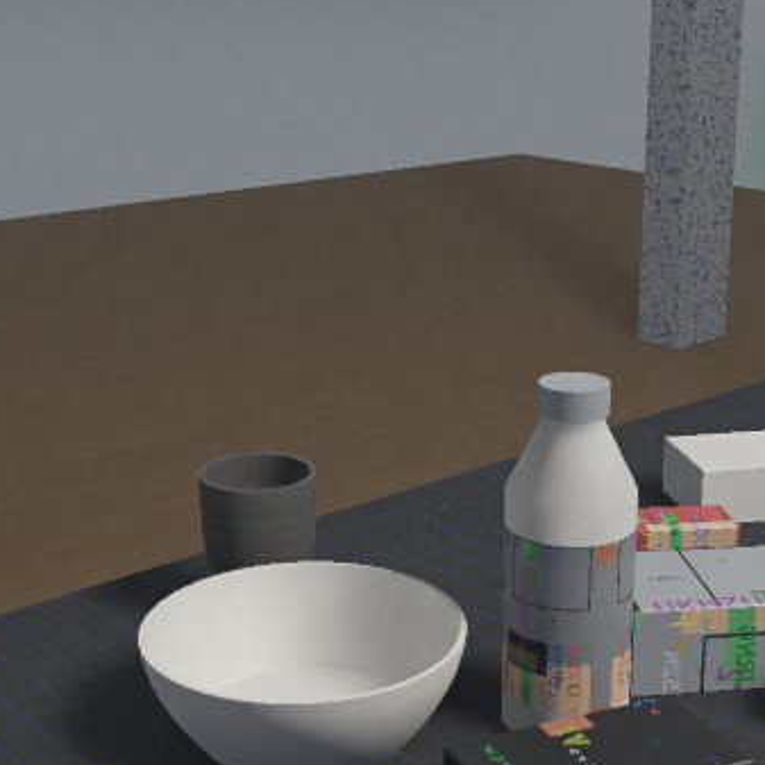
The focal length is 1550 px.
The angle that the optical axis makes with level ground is 16 degrees.
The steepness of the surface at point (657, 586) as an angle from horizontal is 0 degrees.
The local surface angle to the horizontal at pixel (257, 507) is 89 degrees.
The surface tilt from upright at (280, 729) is 18 degrees.
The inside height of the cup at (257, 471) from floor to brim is 3 in.
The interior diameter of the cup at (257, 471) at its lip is 2 in.
